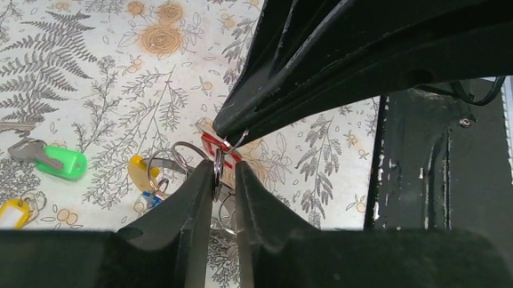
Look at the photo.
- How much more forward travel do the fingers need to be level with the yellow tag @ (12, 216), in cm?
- roughly 3.0 cm
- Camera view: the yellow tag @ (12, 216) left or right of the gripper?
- left
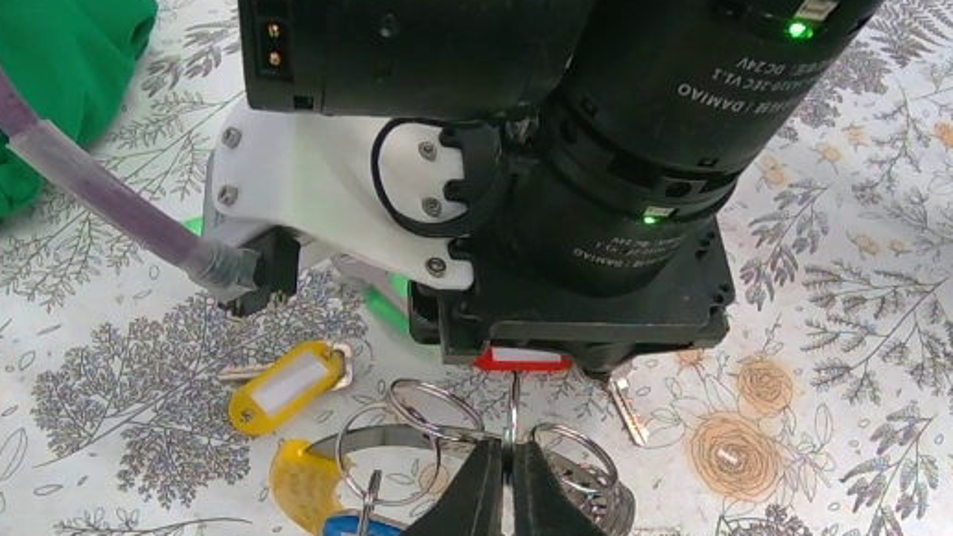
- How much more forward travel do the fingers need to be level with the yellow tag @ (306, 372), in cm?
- roughly 10.0 cm
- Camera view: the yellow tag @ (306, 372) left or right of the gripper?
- left
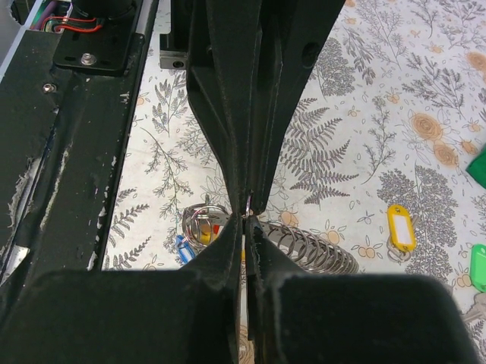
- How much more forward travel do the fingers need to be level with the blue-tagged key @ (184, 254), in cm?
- roughly 3.0 cm
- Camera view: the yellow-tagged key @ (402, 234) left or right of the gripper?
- right
